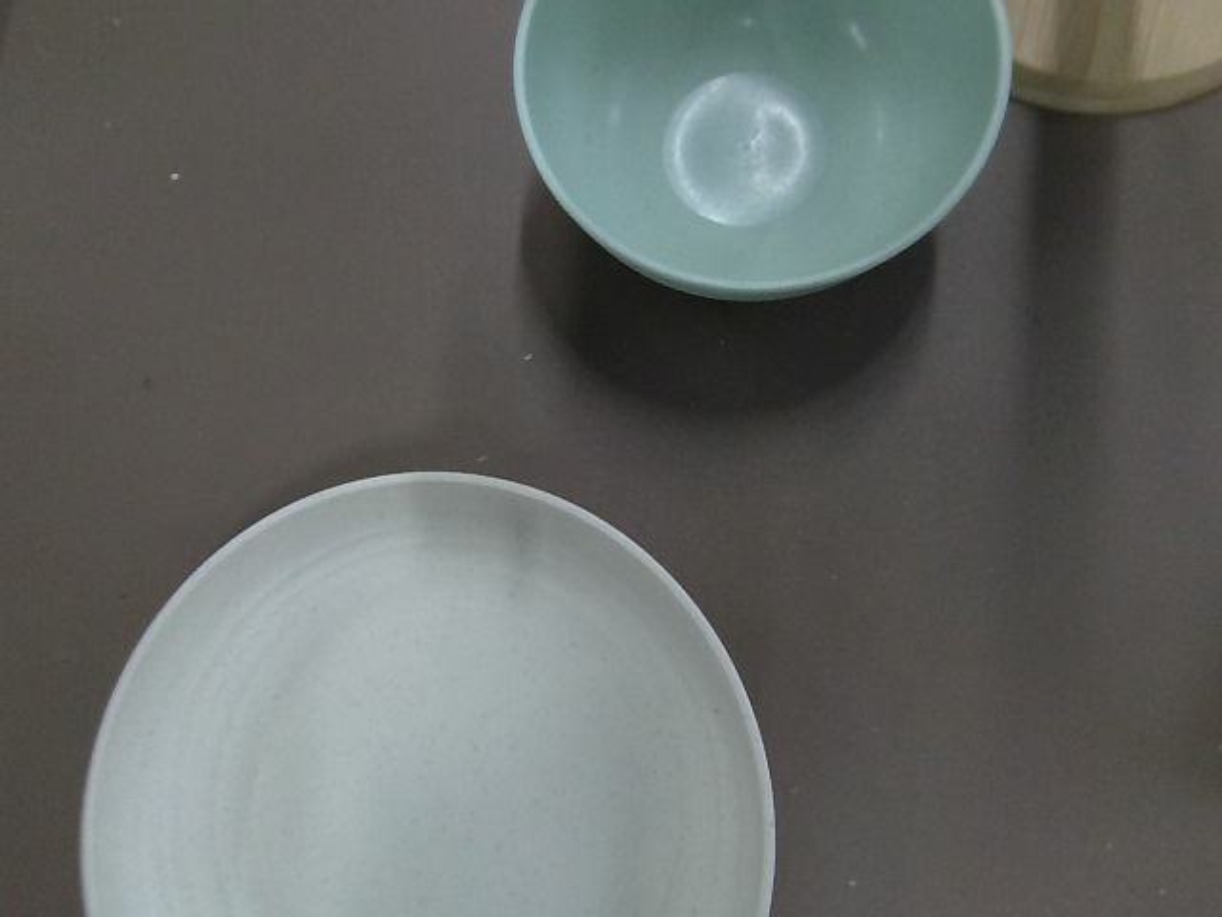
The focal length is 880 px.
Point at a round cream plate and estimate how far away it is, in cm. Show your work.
Location: (430, 698)
Edges: (113, 695), (745, 695)
Size in the image = 745 - 113 = 632 px
Physical size ≈ 18.4 cm
Distance from the camera = focal length · physical size / size in the image = 880 · 18.4 / 632 = 25.6 cm
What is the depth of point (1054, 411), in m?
0.275
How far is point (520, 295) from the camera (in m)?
0.296
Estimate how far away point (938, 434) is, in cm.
27.7
